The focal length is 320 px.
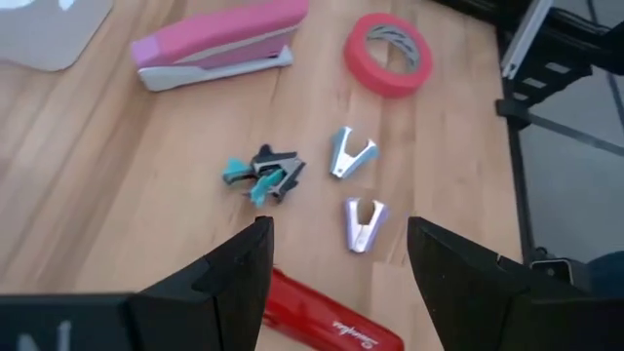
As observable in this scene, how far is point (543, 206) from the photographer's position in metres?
1.59

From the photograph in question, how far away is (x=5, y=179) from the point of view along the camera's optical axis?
0.26 meters

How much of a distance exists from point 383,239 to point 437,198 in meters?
0.09

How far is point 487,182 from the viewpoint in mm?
408

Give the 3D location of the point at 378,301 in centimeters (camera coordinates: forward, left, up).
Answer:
(31.3, -6.4, -12.2)

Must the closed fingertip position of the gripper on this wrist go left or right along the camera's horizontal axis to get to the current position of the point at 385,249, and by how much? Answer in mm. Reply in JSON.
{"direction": "right", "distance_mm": 65}

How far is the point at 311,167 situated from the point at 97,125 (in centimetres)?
21.2

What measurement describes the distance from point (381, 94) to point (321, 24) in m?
0.13

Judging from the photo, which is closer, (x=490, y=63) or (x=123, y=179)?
(x=123, y=179)

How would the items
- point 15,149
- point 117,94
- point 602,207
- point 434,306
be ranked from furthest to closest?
1. point 602,207
2. point 117,94
3. point 15,149
4. point 434,306

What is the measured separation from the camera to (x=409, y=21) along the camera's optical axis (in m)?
0.48

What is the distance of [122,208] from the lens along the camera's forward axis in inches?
10.95

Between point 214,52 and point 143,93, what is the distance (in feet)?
0.28

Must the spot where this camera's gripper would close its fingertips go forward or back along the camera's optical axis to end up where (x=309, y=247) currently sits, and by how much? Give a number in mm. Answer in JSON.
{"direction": "forward", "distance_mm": 203}

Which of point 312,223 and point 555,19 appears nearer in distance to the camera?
point 312,223

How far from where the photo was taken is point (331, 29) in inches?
16.82

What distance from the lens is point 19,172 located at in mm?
266

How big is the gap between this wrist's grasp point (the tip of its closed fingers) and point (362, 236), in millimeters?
216

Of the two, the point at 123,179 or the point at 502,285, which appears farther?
the point at 123,179

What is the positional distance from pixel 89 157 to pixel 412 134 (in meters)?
0.35

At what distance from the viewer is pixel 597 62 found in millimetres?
579

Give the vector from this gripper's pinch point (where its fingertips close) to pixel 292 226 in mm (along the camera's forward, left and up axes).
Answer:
(206, 33, -29)

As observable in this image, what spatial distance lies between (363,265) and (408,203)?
0.09 metres

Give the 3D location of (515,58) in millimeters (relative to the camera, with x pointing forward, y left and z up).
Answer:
(492, -316, 190)

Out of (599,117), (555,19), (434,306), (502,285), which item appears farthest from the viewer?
(599,117)

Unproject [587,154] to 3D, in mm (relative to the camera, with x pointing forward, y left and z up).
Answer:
(1837, -1606, 142)

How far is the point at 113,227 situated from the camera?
271 millimetres
